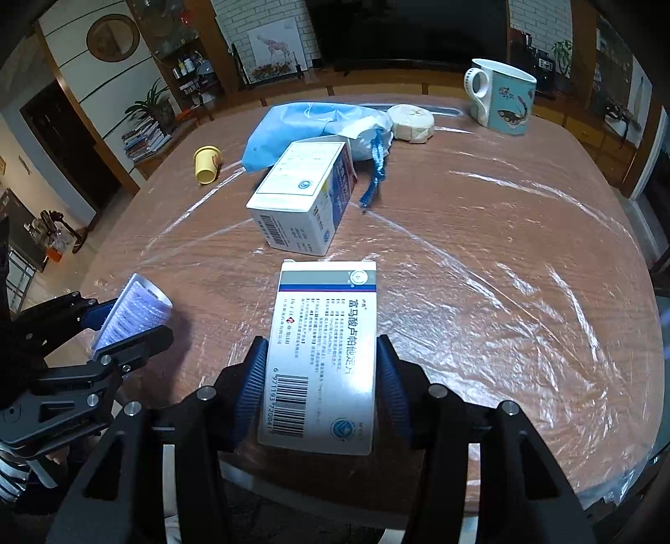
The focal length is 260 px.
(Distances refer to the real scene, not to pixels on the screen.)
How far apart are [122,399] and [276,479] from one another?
151 mm

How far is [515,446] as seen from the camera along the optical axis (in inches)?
1.79

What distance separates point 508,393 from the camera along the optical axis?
0.105 metres

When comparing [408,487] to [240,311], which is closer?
[408,487]

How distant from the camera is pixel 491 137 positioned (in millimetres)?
215

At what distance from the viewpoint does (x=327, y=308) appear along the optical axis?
0.392 ft

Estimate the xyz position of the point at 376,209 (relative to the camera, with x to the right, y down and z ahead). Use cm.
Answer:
(4.0, -5.5, 18.8)

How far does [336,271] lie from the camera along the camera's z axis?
0.422ft

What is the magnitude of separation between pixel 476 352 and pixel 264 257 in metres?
0.156

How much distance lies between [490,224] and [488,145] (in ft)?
0.419

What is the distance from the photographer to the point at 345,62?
124.2 cm

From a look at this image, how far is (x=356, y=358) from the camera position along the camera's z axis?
10.6 centimetres

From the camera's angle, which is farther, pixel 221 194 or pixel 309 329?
pixel 221 194

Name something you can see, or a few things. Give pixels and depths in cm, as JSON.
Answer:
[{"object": "mug", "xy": [502, 98], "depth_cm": 17.8}]

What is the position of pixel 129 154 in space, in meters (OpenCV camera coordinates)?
(-1.419, -0.933, 1.305)

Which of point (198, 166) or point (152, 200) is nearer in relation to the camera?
point (198, 166)

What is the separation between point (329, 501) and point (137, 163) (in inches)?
83.83

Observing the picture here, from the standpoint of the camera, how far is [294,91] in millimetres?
1327
